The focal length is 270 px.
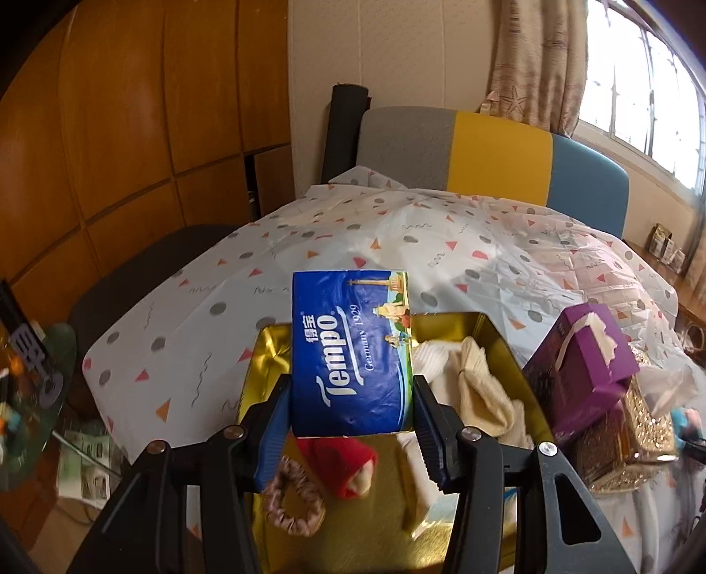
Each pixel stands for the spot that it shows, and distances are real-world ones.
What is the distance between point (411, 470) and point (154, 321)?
1.512 feet

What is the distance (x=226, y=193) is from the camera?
1018mm

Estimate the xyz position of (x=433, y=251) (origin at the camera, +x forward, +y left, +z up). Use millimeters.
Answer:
(507, -164, 110)

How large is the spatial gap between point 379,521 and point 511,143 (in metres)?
1.07

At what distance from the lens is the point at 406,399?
10.1 centimetres

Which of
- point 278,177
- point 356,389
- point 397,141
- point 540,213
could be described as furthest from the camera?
point 278,177

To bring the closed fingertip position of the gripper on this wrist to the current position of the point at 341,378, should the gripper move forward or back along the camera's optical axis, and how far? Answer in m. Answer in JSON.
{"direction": "back", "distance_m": 0.028}

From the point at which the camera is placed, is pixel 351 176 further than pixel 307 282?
Yes

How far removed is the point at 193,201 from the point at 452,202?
95.2 centimetres

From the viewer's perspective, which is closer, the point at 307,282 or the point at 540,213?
the point at 307,282

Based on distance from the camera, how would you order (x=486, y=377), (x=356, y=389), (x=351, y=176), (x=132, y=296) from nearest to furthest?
(x=356, y=389) < (x=486, y=377) < (x=132, y=296) < (x=351, y=176)

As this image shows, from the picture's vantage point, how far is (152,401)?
26.7 centimetres

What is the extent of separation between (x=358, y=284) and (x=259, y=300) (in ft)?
1.14

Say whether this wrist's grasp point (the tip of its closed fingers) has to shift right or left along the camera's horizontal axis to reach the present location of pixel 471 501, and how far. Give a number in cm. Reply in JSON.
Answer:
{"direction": "right", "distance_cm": 2.8}

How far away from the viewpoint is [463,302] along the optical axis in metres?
0.41

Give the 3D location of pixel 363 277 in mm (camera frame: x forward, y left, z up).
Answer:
(117, -6, 13)

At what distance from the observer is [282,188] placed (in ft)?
4.44

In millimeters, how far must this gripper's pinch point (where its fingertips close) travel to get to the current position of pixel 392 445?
151

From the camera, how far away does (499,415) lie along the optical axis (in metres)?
0.20

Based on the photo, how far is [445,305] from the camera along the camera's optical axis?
0.40 meters

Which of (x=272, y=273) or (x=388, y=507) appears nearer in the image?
(x=388, y=507)

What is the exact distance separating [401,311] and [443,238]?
0.48 meters

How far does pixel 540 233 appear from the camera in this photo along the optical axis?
2.136ft

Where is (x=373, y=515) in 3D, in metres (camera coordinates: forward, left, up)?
(0.183, -0.020, -0.178)

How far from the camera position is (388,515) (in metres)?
0.18

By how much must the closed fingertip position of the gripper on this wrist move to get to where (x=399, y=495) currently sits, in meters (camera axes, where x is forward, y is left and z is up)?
(0.067, -0.044, -0.132)

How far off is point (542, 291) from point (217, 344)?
59.1 centimetres
